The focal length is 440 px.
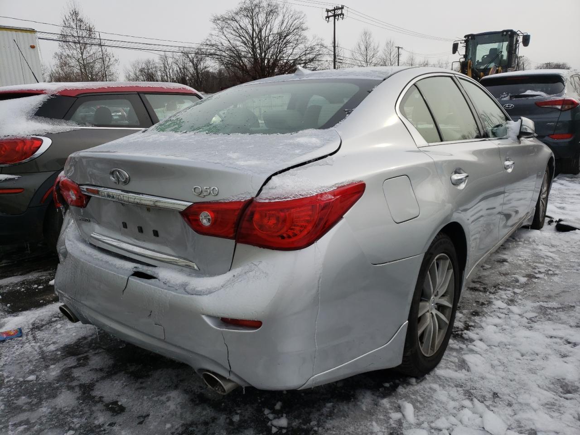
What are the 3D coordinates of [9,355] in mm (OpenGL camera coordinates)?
(-1616, -792, -2547)

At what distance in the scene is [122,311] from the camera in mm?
1821

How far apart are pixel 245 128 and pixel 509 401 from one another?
1784 mm

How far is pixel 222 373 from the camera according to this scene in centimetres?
162

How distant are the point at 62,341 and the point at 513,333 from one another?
2705 mm

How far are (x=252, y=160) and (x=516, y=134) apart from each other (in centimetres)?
254

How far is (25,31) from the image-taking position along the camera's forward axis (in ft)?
48.1

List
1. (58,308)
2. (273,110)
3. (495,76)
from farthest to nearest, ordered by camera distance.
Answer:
(495,76), (58,308), (273,110)

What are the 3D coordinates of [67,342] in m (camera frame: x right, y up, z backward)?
(-1.34, -0.75, -2.66)

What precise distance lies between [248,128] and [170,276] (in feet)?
2.83

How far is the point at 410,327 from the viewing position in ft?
6.45

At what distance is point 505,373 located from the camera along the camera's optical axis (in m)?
2.24

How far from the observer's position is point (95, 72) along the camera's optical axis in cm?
3422

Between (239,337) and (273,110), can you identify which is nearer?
(239,337)

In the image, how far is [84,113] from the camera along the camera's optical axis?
397 cm

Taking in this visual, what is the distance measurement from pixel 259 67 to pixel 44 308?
5114cm

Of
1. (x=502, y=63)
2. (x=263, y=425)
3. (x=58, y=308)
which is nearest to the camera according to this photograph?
(x=263, y=425)

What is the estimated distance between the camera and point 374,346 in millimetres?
1774

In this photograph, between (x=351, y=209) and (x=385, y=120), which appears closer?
(x=351, y=209)

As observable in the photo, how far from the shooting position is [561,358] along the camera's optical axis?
2.37 meters

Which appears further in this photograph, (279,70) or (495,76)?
(279,70)

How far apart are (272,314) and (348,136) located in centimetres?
83

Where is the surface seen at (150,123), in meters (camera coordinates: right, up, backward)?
(-1.43, 0.96, -4.53)
